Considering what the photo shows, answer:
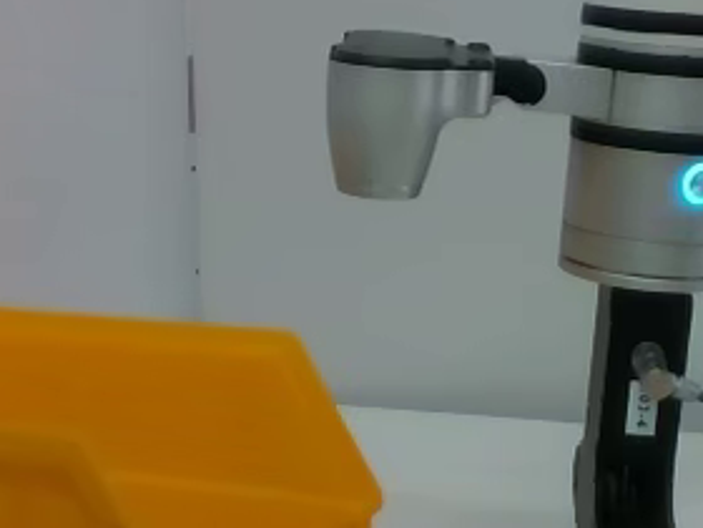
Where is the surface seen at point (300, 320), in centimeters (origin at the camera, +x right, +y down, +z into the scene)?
(-3.1, 3.4, 91.1)

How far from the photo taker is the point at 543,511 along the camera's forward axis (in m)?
0.71

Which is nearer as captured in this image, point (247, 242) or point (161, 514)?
point (161, 514)

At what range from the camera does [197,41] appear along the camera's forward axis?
2.926 ft

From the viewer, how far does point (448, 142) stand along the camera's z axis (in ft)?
2.85

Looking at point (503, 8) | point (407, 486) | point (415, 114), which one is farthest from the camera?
point (503, 8)

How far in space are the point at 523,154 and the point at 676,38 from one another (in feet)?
1.44

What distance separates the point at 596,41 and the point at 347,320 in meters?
0.48

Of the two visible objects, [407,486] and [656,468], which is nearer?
[656,468]

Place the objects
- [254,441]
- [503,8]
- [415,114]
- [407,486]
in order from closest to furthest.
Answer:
[415,114] < [254,441] < [407,486] < [503,8]

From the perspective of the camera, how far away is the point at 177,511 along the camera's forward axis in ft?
1.89

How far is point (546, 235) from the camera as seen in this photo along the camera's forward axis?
0.87m

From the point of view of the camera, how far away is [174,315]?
895mm

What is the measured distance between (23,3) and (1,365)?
0.688 feet

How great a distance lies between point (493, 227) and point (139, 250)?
0.656 ft

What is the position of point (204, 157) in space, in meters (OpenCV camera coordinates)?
(-0.086, -0.062, 0.904)

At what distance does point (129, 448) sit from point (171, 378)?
0.116 ft

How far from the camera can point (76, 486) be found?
442 millimetres

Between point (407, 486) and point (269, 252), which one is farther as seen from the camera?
point (269, 252)

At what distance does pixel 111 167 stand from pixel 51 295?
87 millimetres

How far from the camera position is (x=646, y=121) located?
16.91 inches

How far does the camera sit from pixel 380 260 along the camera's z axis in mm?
892

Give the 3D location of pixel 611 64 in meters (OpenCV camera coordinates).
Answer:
(0.074, -0.057, 0.433)
